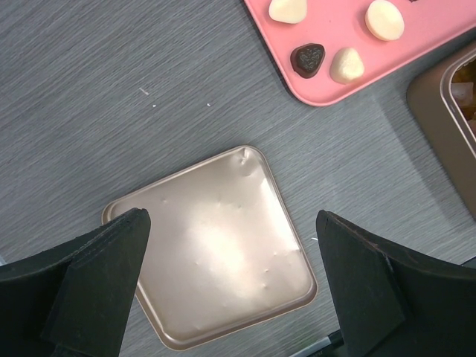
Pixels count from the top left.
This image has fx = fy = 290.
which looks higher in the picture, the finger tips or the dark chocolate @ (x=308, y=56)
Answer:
the dark chocolate @ (x=308, y=56)
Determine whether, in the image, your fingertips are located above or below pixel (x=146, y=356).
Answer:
above
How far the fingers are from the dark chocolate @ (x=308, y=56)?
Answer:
191 millimeters
